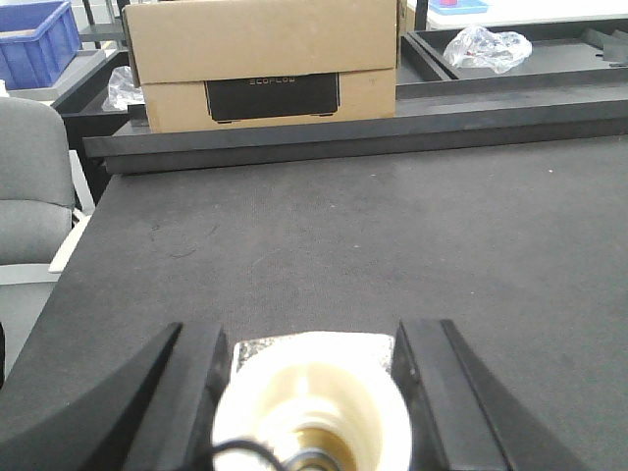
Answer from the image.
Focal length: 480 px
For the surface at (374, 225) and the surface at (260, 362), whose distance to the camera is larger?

the surface at (374, 225)

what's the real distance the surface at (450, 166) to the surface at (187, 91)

0.509 m

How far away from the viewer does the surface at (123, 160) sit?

0.929 m

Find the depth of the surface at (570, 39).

1.929 m

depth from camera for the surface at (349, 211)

0.806 m

